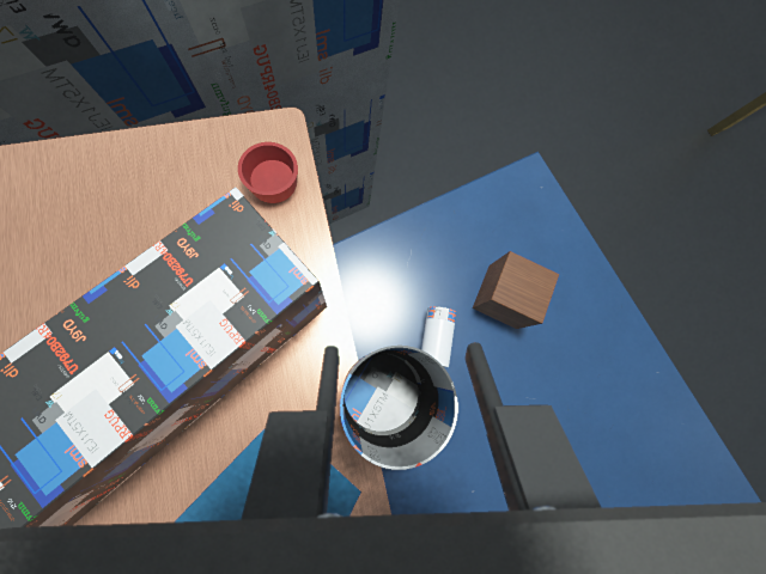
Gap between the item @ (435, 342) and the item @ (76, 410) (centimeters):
9
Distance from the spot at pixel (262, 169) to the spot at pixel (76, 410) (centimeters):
24
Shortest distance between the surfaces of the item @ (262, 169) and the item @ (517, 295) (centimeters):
20
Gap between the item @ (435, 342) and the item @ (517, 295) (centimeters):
2
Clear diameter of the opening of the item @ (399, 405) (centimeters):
7
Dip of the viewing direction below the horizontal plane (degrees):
76
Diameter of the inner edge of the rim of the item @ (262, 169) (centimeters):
5
